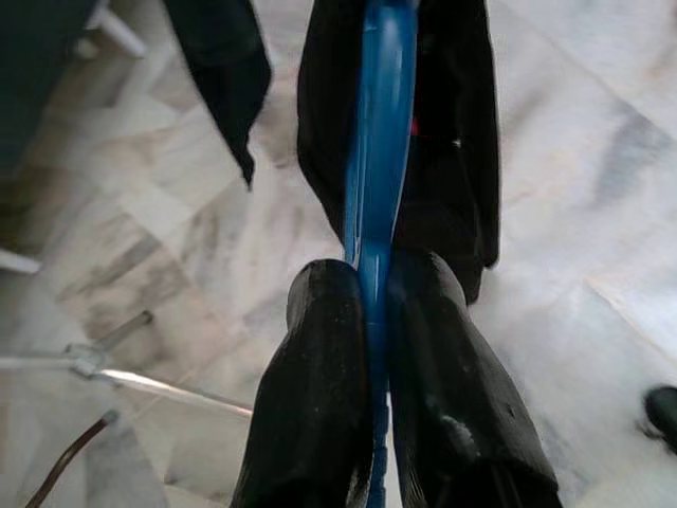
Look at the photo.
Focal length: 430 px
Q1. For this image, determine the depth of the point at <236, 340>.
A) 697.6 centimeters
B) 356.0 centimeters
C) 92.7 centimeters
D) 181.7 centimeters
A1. C

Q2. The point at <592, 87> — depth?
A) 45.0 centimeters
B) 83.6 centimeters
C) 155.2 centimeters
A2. B

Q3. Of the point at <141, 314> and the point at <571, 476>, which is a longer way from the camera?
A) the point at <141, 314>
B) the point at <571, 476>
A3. A

